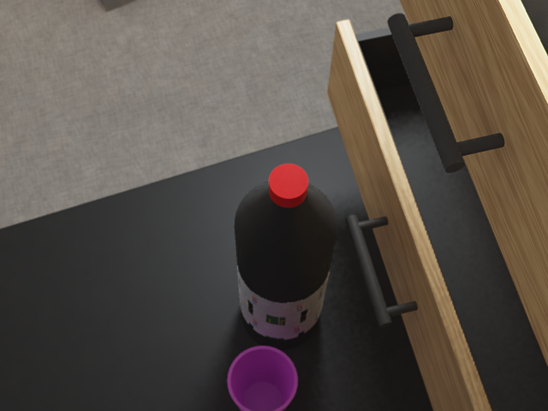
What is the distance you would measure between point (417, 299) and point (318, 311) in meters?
0.174

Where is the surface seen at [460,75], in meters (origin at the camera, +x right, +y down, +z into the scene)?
(0.109, -0.076, 0.478)

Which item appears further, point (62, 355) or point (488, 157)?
point (62, 355)

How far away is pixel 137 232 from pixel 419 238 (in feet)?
1.319

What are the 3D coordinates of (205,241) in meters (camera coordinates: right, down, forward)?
(-0.079, 0.041, 0.941)

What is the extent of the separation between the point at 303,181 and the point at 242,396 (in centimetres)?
32.0

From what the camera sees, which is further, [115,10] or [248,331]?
[115,10]

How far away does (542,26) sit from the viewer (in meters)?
0.482

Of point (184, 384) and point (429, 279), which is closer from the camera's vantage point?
point (429, 279)

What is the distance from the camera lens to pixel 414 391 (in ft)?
2.848

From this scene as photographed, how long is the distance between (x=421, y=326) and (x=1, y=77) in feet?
5.419

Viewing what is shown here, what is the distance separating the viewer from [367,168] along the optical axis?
0.747 meters

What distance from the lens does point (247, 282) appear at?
0.746 meters

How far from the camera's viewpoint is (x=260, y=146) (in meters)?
1.981

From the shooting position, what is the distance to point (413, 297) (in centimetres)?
68.8

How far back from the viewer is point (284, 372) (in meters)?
0.813

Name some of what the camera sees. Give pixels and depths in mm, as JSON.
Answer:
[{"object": "bottle", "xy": [283, 257], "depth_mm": 667}]

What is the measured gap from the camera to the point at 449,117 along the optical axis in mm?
512
